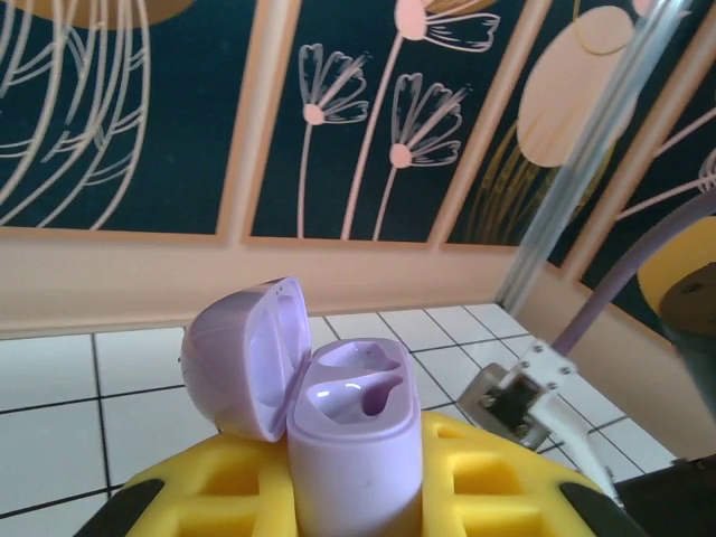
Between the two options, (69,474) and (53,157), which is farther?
(53,157)

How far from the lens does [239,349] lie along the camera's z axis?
0.205 ft

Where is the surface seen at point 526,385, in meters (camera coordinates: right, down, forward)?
(0.076, 0.051, 0.198)

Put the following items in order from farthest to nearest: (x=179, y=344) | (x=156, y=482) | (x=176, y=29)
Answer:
1. (x=179, y=344)
2. (x=176, y=29)
3. (x=156, y=482)

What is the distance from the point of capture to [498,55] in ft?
1.99

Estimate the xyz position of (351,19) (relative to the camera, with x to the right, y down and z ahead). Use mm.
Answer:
(-4, -277, 484)

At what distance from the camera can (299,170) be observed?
0.55m

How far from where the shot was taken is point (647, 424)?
718mm

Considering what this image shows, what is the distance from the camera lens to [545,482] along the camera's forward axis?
0.06 meters

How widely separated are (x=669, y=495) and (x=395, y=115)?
19.73 inches

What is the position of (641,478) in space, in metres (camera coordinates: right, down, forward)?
(0.127, 0.092, 0.195)

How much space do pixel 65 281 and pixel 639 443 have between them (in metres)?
0.78

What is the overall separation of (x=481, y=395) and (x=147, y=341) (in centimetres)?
42.8

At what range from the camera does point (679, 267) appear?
0.69 metres

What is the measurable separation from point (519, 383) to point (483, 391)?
17 millimetres

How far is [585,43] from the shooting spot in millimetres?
671

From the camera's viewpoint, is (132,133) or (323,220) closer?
(132,133)

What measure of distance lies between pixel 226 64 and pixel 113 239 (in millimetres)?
226

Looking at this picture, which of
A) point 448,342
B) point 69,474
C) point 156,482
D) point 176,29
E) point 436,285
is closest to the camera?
point 156,482

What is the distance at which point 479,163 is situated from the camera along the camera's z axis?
702mm

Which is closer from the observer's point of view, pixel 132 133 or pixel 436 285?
pixel 132 133

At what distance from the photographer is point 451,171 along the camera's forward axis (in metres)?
0.68

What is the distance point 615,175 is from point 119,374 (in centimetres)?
81.3
